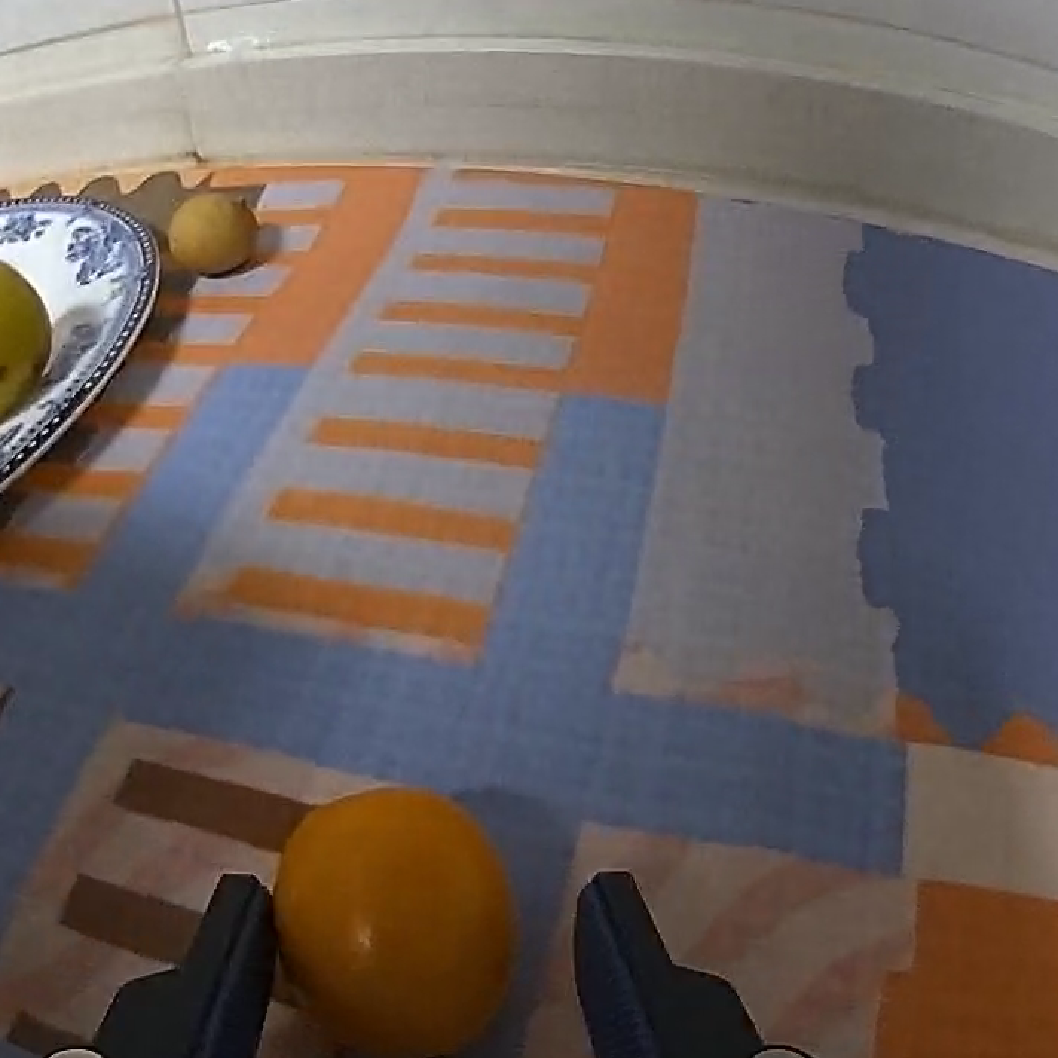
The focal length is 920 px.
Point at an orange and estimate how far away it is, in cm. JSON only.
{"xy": [397, 913], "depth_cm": 10.6}
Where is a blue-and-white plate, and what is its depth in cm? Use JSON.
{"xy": [92, 262], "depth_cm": 25.2}
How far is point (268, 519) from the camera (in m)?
0.187
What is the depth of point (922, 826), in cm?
13.1
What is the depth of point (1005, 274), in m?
0.216
